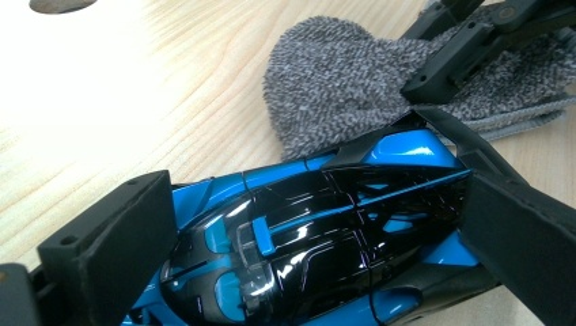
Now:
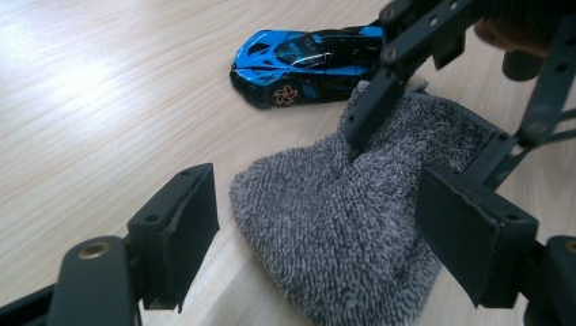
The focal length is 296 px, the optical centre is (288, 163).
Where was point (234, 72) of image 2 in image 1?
out of view
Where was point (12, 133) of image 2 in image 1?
out of view
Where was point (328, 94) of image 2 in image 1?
out of view
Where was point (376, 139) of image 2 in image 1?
moved
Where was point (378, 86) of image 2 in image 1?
moved
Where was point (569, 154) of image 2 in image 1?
out of view
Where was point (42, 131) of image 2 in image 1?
out of view
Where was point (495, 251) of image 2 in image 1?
on the gripper
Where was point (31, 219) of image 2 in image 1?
out of view
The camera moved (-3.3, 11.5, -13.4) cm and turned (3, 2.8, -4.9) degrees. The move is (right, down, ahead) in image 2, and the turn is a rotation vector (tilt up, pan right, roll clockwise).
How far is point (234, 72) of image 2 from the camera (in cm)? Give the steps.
Same point in image 1: out of view, so can't triangulate
Depth: about 21.0 cm
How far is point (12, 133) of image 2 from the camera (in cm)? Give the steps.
Same point in image 1: out of view, so can't triangulate
Depth: about 17.0 cm
